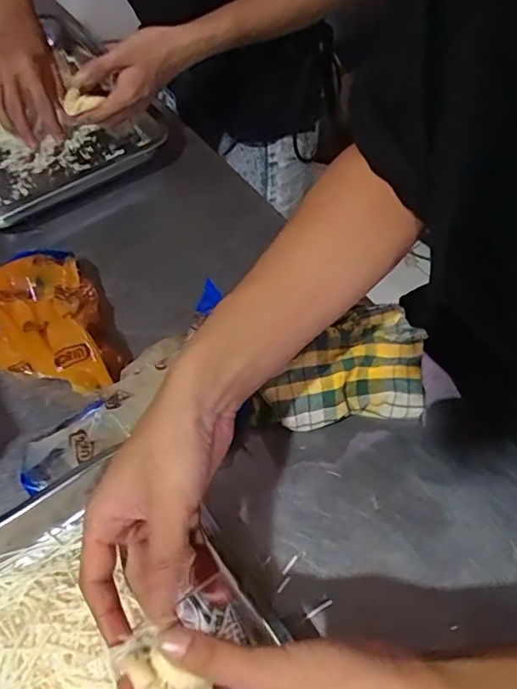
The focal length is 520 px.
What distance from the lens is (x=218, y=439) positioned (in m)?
0.322

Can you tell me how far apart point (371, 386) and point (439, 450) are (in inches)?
3.33

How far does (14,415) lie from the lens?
510mm

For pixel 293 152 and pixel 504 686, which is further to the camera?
pixel 293 152

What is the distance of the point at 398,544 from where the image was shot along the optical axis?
1.338ft

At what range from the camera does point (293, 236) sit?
355 millimetres

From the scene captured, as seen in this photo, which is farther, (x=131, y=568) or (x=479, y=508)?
(x=479, y=508)

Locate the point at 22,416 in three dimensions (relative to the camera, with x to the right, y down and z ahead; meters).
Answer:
(-0.222, 0.072, 0.507)

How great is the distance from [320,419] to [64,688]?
276 mm

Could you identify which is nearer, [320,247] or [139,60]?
[320,247]

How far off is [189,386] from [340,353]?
0.193m

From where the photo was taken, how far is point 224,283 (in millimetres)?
593

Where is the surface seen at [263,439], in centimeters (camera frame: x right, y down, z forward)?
(0.7, 9.1, 47.9)

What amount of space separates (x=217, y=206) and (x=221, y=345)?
387mm

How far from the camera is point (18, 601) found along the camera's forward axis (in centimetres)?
39.3

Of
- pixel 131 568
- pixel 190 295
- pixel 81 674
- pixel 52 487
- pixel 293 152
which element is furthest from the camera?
pixel 293 152

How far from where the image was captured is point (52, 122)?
2.365 feet

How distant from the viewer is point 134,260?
61.8cm

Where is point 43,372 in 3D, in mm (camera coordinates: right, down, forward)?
(-197, 29, 495)

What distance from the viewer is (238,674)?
0.245 meters

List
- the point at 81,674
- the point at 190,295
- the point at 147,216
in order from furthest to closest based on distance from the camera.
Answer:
the point at 147,216, the point at 190,295, the point at 81,674

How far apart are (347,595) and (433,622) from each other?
69 millimetres
